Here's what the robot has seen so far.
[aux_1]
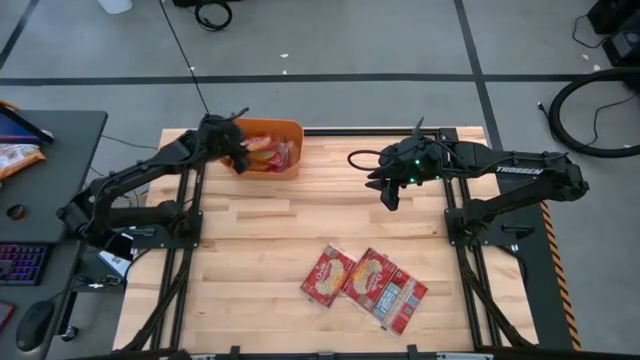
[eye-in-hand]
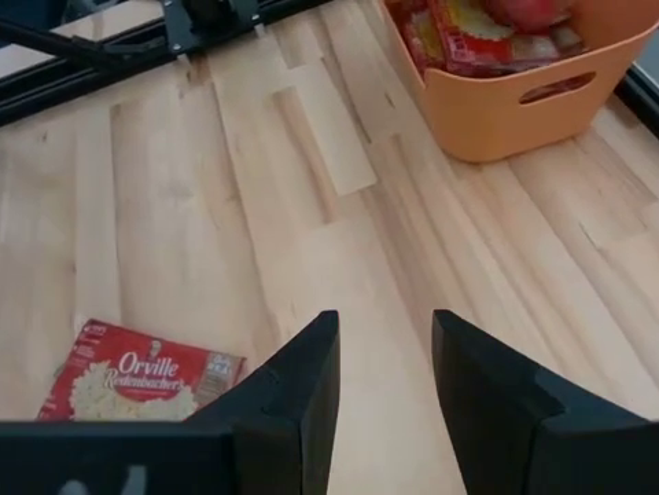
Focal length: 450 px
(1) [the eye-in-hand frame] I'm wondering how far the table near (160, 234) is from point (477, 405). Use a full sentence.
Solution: The distance of point (477, 405) from the table near (160, 234) is about 43.6 centimeters.
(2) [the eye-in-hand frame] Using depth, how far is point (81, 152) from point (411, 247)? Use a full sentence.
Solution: Measured point to point, point (81, 152) and point (411, 247) are 42.0 centimeters apart.
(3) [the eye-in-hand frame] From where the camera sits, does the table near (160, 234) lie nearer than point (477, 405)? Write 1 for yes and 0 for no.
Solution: 0
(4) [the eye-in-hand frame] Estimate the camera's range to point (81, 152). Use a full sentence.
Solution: The picture puts point (81, 152) at a depth of 54.9 centimeters.
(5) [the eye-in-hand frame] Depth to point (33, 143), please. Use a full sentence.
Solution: Point (33, 143) has a depth from the camera of 57.6 centimeters.
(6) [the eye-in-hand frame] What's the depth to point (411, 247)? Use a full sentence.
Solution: Relative to the camera, point (411, 247) sits at a depth of 39.5 centimeters.
